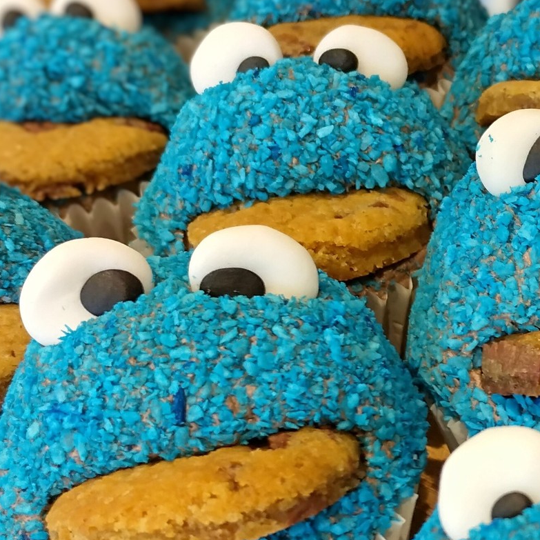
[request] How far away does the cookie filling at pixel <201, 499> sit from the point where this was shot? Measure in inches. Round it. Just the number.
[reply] 9
